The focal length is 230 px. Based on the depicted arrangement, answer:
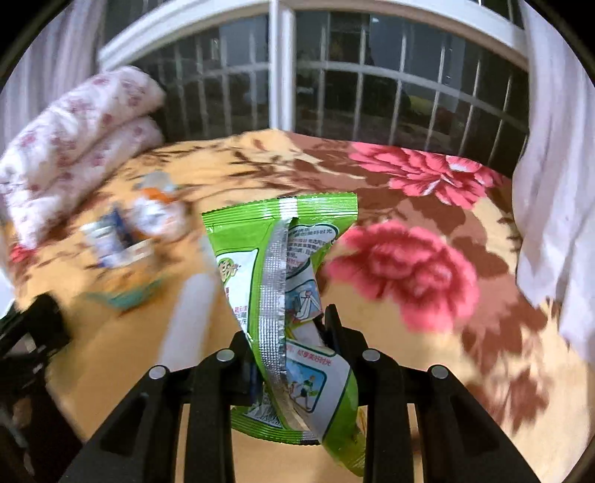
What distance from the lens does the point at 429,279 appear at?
0.249 m

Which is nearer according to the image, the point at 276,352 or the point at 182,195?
the point at 276,352

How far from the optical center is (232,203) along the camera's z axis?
0.347 meters

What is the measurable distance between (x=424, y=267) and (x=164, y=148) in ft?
2.402

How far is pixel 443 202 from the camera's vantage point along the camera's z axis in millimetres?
359

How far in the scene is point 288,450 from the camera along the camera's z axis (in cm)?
12.0

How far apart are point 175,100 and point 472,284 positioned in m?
1.060

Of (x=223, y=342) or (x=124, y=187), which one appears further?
(x=124, y=187)

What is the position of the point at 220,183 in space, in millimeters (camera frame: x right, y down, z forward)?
(-148, -139, 393)

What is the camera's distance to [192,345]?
169mm

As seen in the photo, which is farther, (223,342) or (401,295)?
(401,295)

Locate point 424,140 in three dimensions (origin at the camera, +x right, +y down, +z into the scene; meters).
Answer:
(0.360, -0.339, 0.527)

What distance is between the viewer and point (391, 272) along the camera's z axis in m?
0.257

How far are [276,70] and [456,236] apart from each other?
21.07 inches

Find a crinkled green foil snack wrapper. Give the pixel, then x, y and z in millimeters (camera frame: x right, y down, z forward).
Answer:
(279, 268), at (-8, 4, 86)

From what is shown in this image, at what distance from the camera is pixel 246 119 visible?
658 mm

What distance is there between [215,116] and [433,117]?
28.23 inches

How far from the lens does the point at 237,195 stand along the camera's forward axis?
363 millimetres
